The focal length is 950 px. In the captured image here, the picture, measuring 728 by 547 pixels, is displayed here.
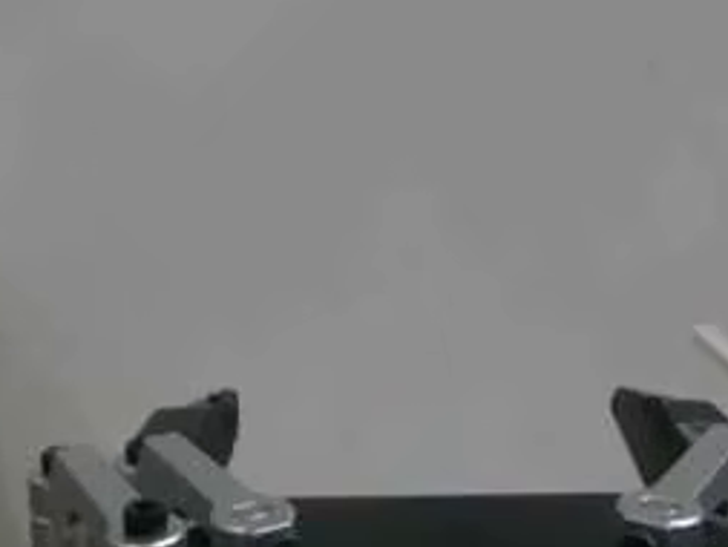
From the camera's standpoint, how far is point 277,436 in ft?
2.314

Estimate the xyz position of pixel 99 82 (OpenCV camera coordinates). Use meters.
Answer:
(-0.191, -0.139, 0.679)

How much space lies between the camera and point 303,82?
2.190 ft

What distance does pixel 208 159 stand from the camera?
680mm

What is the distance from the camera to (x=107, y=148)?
685 mm

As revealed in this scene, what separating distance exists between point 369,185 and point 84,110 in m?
0.214

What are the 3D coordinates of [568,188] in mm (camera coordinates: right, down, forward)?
(144, -60, 664)

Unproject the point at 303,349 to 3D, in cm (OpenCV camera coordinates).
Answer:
(-4.3, 5.4, 69.4)

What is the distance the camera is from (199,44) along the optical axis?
2.196ft

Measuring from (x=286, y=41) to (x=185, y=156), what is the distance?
4.33 inches

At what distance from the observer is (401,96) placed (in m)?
0.664

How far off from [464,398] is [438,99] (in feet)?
0.702

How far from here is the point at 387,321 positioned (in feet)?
2.253

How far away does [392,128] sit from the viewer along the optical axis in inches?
26.26

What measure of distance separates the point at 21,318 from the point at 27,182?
100 mm

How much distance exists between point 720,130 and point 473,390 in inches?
9.89

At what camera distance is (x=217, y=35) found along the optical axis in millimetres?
668

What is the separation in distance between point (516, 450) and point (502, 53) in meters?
0.283
